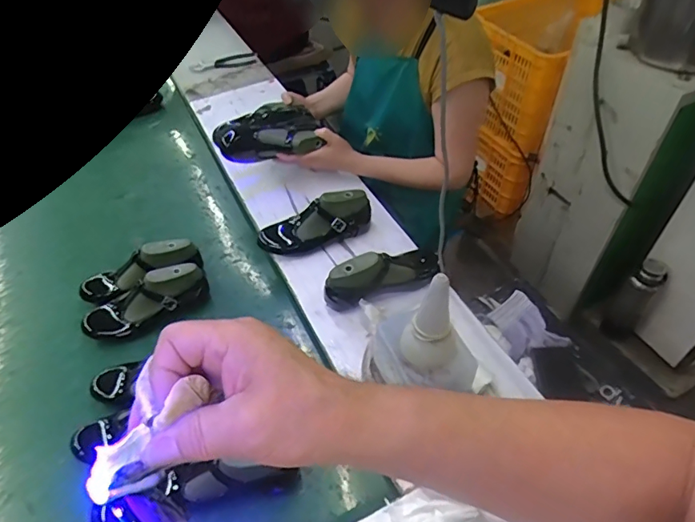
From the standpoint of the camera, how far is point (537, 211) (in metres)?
1.591

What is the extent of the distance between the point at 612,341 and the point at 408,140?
3.271ft

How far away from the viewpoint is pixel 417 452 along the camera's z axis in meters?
0.282

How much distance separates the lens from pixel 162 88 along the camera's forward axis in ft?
4.629

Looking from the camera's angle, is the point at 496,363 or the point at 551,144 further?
the point at 551,144

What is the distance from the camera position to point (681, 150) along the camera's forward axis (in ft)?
3.366

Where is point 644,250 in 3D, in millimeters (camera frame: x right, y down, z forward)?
(791, -29, 1327)

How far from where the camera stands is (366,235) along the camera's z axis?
0.950m

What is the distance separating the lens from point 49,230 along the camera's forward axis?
1075 mm

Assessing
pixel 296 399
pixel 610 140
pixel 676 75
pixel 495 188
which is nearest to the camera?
pixel 296 399

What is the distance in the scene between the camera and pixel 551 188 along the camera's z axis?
4.862 ft

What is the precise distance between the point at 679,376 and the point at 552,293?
1.458 feet

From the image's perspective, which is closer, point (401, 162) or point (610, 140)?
point (401, 162)

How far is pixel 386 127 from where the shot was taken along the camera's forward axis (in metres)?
1.082

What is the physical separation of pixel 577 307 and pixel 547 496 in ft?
4.744

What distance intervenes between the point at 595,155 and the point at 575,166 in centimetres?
7.4

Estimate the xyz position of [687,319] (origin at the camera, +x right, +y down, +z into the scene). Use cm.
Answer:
(97.5, 16.9, 142.8)

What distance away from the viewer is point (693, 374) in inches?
56.69

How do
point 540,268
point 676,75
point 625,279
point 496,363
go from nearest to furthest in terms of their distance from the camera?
point 496,363 → point 676,75 → point 625,279 → point 540,268

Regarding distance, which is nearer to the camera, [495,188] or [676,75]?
[676,75]

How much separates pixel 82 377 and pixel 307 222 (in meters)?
0.464

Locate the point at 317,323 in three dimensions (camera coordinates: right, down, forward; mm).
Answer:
(-50, 103, 828)

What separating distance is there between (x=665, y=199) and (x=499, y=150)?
69.4 cm
